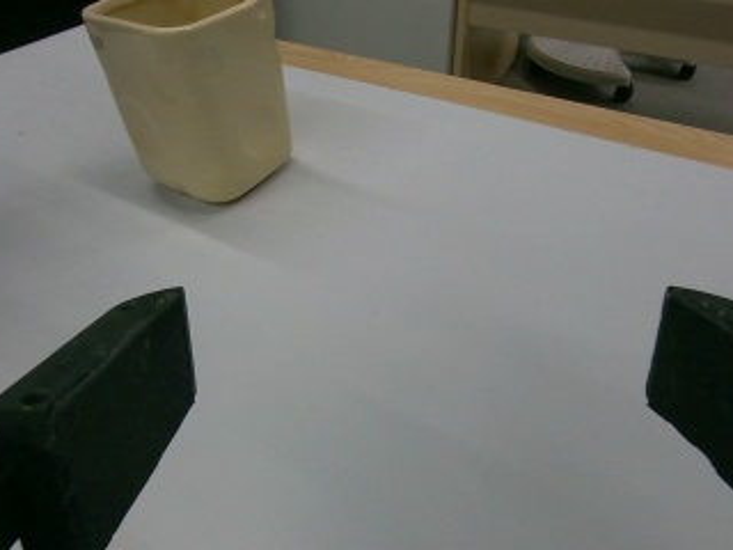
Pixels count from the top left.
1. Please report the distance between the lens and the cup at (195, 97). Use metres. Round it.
~0.26 metres
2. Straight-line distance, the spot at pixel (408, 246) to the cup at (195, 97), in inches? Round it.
~5 inches
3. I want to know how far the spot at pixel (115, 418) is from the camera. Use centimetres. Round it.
~7 centimetres
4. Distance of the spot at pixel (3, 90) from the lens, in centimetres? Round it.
~46 centimetres
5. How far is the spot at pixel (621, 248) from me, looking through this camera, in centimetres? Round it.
~28 centimetres
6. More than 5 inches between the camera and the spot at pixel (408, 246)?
Yep
